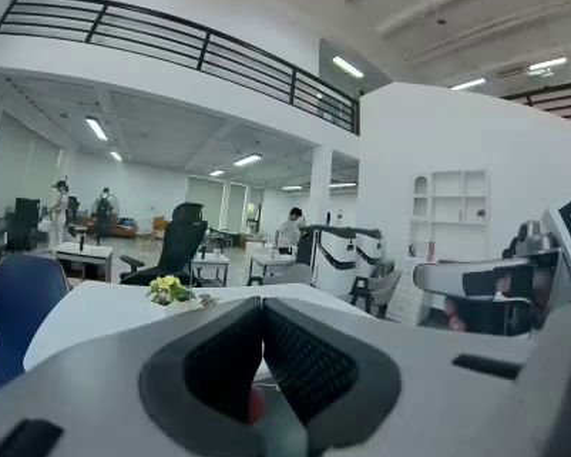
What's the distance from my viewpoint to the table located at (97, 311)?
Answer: 53.8cm
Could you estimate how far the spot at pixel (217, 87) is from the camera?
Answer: 216.4cm
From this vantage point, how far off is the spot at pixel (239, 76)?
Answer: 252.8cm
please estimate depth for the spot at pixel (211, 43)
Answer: 213.4cm
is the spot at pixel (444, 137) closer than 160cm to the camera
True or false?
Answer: False
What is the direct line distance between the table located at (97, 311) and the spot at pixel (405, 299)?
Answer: 285.0cm
